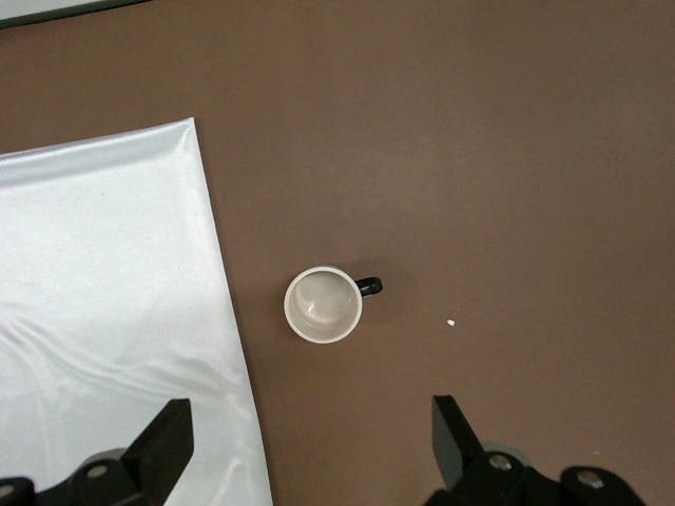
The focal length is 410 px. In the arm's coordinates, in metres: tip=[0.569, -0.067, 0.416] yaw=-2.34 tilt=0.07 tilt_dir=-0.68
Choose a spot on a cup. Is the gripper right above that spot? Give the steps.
Cup: at (324, 299)
Going straight down, the gripper lands at: (331, 282)
Offset right in the image ≈ -0.011 m
Offset up in the image ≈ -0.025 m
Image right, in the arm's axes = (cos(yaw), sin(yaw)) = (cos(-2.34), sin(-2.34)) = (-0.696, -0.718)
Image up, in the arm's axes = (-sin(yaw), cos(yaw)) = (0.718, -0.696)
Move = offset right * image right + offset up * image up = -0.011 * (-0.696, -0.718) + (-0.025) * (0.718, -0.696) = (-0.010, 0.025) m
New position = tip + move = (0.569, -0.067) + (-0.010, 0.025) = (0.559, -0.042) m
Length of the move = sqrt((-0.010)^2 + 0.025^2) = 0.027 m
Lined up (within 0.02 m)? 0.027 >= 0.02, so no
